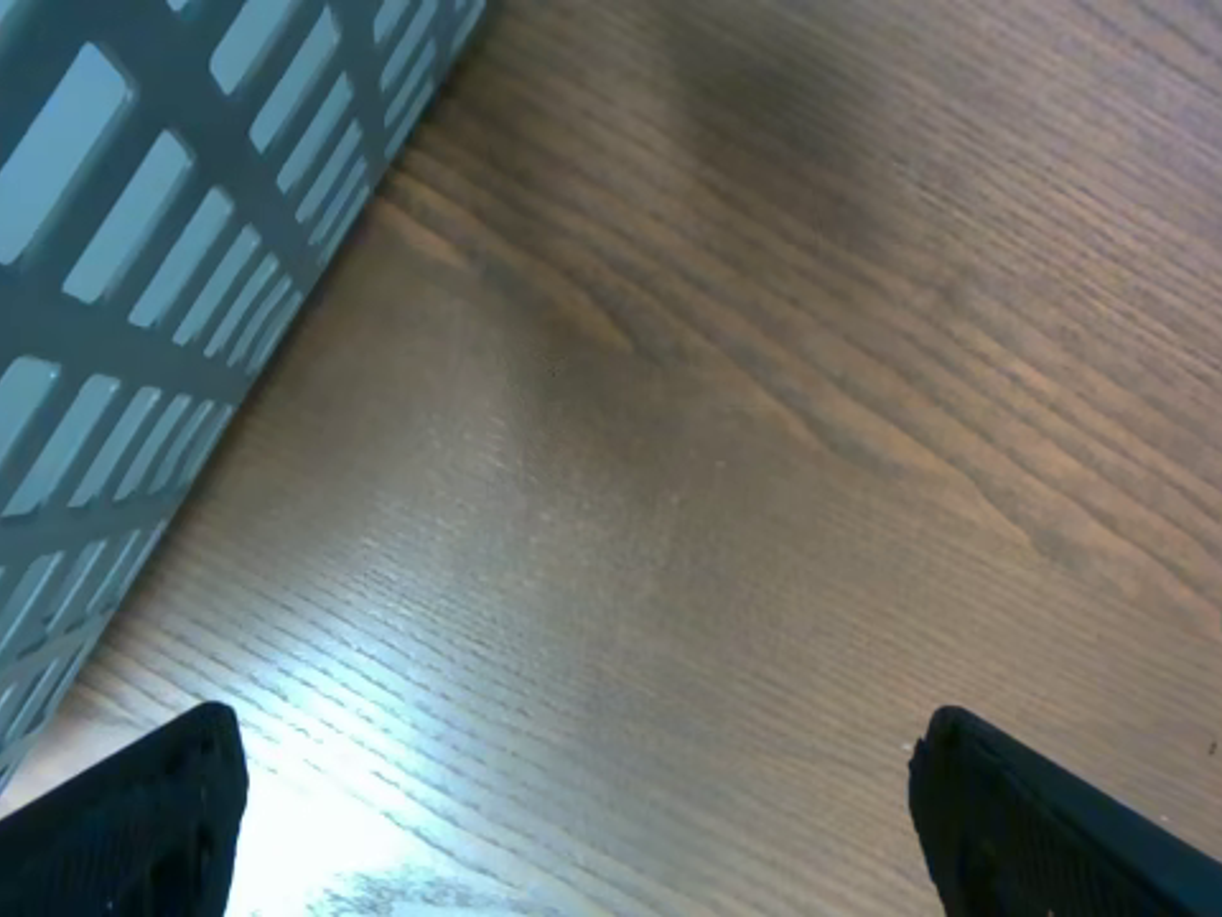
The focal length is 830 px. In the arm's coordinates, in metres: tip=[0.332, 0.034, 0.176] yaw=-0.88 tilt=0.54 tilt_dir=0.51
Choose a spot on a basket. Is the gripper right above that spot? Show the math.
Basket: at (8, 309)
Where the gripper would land: (509, 599)
Error right in the image ≈ -0.068 m
Error up in the image ≈ 0.051 m
Image right, in the arm's axes = (cos(yaw), sin(yaw)) = (cos(-0.88), sin(-0.88)) = (0.637, -0.771)
Image up, in the arm's axes = (-sin(yaw), cos(yaw)) = (0.771, 0.637)
Move = error right * image right + error up * image up = -0.068 * (0.637, -0.771) + 0.051 * (0.771, 0.637) = (-0.004, 0.085) m
New position = tip + move = (0.332, 0.034) + (-0.004, 0.085) = (0.328, 0.119) m
Distance to move = sqrt((-0.004)^2 + 0.085^2) = 0.085 m
Lined up (within 0.02 m)? 0.085 >= 0.02, so no
